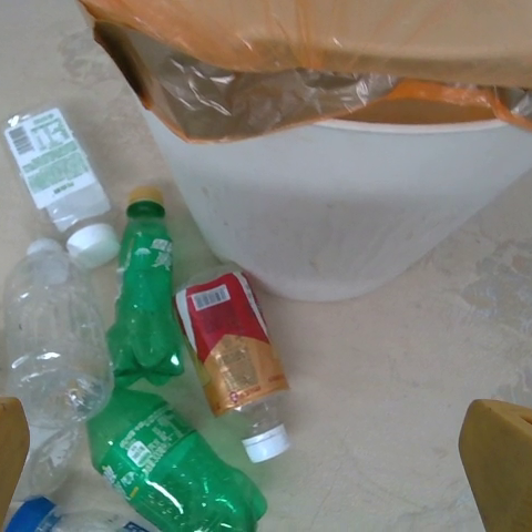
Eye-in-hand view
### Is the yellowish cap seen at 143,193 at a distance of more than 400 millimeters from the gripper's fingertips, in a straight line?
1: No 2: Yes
1

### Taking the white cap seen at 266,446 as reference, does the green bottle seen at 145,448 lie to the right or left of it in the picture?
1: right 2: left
2

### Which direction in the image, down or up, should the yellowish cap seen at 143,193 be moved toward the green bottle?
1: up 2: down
2

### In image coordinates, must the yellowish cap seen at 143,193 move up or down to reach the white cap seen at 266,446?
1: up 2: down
2

